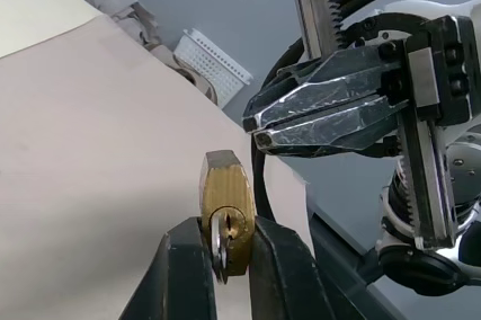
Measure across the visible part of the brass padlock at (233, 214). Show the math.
Actual size ≈ 1.1 cm
Opposite edges: (200, 218), (254, 213)
Apparent size = sqrt((254 - 200)^2 + (218 - 213)^2) = 54 px
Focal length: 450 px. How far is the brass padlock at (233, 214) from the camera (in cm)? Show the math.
Distance from the camera = focal length * actual size / apparent size = 450 * 1.1 / 54 = 9.2 cm
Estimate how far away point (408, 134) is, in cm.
16.1
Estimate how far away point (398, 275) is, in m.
0.35
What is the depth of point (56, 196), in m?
0.31
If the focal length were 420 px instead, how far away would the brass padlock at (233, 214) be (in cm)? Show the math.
Distance from the camera = focal length * actual size / apparent size = 420 * 1.1 / 54 = 8.6 cm
